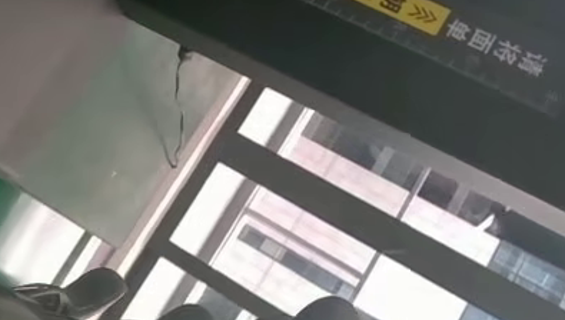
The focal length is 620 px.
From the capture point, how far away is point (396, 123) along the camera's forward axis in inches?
15.36

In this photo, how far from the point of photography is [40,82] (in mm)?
398

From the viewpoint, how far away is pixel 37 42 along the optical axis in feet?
1.238

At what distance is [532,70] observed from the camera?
396mm

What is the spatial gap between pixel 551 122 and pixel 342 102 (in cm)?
12.1

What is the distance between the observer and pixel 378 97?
0.395 metres

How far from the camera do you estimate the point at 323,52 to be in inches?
15.94

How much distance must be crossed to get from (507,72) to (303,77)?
0.122 meters

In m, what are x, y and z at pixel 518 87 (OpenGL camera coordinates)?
(0.139, 0.043, -0.393)

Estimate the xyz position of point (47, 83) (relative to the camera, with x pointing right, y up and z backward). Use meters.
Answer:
(-0.162, 0.053, -0.406)

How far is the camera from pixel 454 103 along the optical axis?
1.287 ft

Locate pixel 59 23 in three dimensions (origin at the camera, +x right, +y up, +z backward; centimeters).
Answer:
(-14.7, 9.0, -38.8)

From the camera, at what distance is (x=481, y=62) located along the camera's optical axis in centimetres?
39.9

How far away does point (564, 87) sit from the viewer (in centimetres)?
39.3
